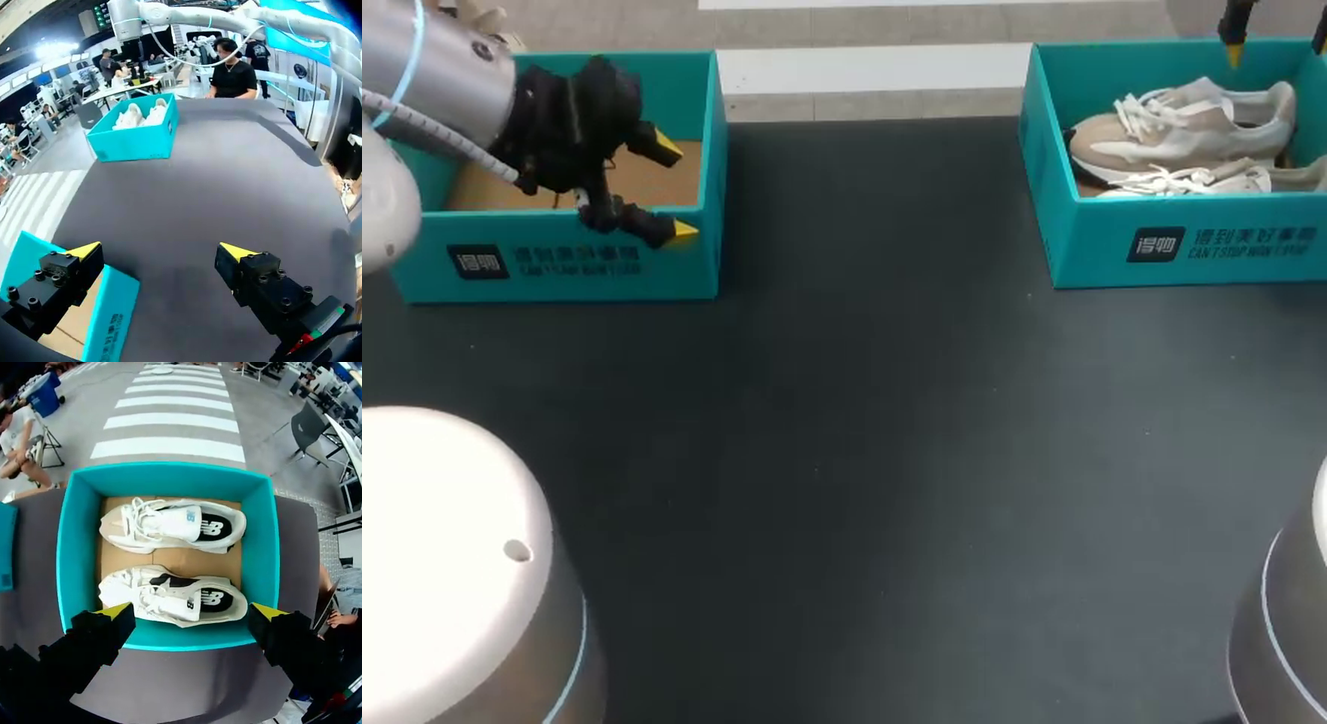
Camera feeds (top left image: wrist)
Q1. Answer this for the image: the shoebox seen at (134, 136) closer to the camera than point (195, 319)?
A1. Nope

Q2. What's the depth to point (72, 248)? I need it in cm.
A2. 34.9 cm

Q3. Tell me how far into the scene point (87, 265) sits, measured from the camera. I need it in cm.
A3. 7.6 cm

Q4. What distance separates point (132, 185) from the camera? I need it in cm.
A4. 49.3 cm

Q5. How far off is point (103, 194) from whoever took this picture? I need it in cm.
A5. 48.1 cm

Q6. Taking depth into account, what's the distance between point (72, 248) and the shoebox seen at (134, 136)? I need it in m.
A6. 0.402 m

